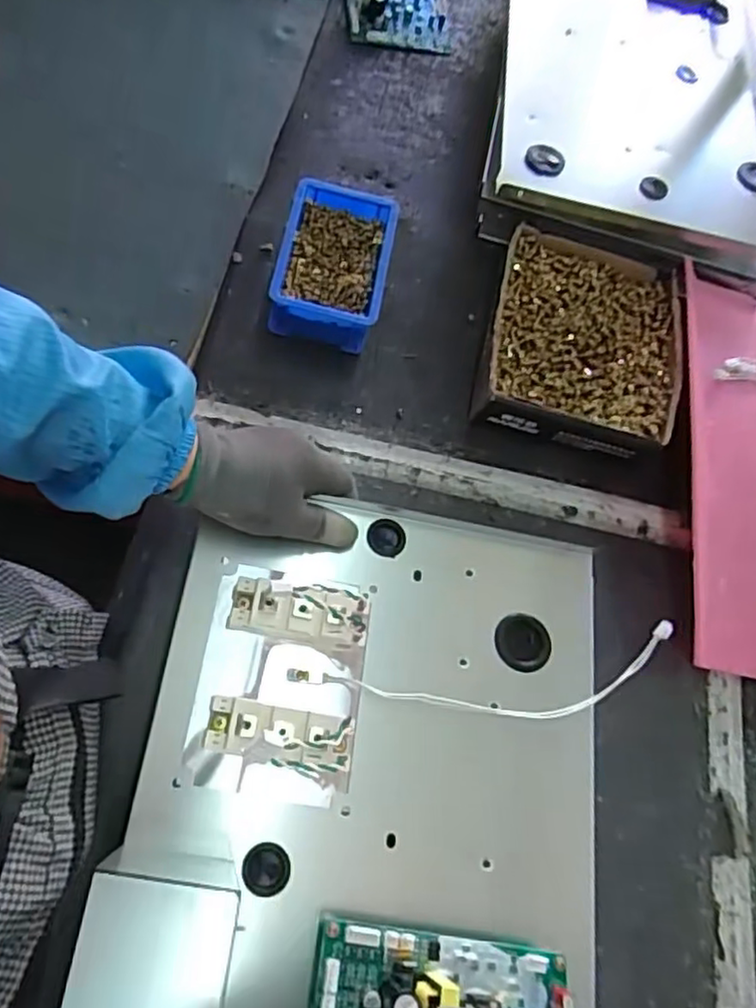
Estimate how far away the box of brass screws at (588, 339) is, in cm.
63.1
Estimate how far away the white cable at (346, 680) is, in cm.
48.8
